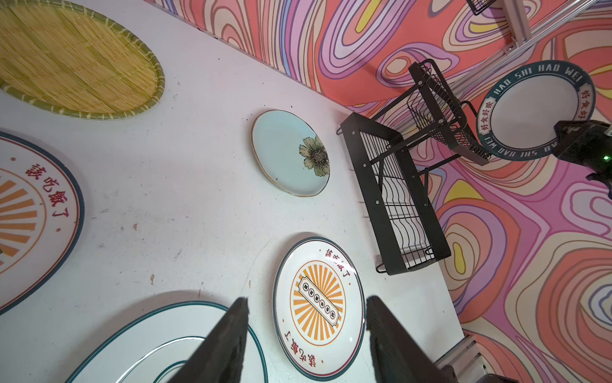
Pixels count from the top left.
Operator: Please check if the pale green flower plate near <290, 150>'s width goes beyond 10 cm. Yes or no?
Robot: yes
